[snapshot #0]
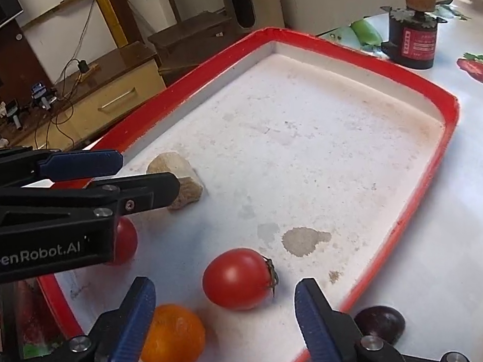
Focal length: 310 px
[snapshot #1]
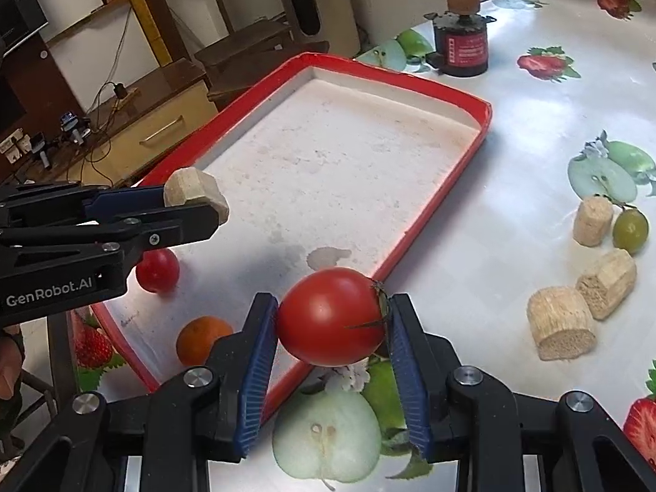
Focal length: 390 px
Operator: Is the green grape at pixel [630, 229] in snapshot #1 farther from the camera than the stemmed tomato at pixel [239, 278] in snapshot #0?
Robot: yes
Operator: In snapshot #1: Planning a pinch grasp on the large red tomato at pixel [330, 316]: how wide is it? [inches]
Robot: 1.3
